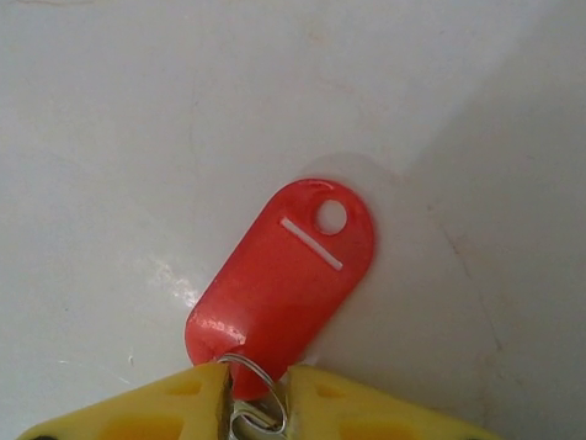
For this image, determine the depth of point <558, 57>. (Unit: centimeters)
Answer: 7.6 centimeters
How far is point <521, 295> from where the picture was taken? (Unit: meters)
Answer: 0.081 meters
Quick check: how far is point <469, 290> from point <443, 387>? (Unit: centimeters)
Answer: 1.8 centimeters
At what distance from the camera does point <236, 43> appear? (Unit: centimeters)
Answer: 9.3 centimeters
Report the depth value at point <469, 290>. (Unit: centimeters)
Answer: 8.3 centimeters
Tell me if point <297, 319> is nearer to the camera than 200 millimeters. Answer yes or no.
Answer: yes
